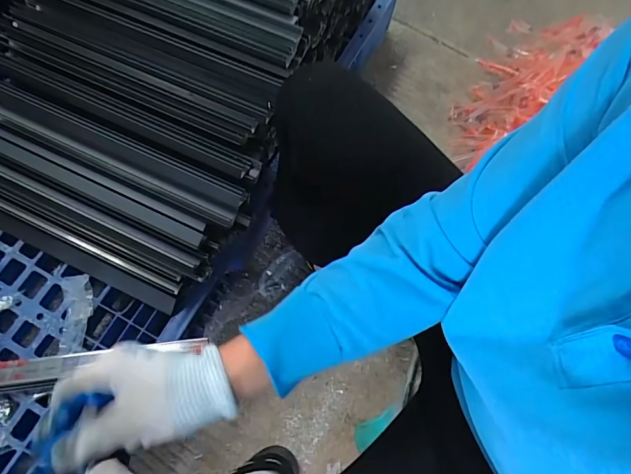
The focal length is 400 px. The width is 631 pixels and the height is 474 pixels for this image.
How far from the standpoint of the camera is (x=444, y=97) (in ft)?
3.46

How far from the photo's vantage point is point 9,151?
1.861 ft

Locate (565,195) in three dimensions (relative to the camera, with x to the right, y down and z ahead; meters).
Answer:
(0.141, -0.023, 0.241)

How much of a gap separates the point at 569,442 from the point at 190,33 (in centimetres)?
58.8

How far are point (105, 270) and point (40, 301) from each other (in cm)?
12.1

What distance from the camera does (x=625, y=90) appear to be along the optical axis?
213 millimetres

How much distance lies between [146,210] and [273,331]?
34.8 cm

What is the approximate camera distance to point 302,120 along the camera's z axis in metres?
0.49

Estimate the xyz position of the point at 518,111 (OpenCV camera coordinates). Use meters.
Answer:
(0.410, -0.254, 0.856)

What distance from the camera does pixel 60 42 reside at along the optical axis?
0.56 meters

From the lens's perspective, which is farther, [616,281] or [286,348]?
[286,348]

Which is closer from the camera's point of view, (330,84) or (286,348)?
(286,348)

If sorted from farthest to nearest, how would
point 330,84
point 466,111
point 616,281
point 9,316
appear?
point 466,111 > point 9,316 > point 330,84 > point 616,281

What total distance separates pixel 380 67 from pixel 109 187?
0.74m

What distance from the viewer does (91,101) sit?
0.56 meters

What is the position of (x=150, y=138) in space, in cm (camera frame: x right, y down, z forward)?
(-23.4, -13.9, 55.1)

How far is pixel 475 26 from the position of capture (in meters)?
1.05

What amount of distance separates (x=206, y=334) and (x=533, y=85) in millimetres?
751

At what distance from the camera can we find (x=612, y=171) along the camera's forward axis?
22.2 centimetres

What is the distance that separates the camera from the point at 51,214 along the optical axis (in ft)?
1.94

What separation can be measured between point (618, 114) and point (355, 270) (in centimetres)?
19.2

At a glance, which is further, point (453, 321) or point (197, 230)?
point (197, 230)

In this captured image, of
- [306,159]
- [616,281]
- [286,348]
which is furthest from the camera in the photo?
[306,159]
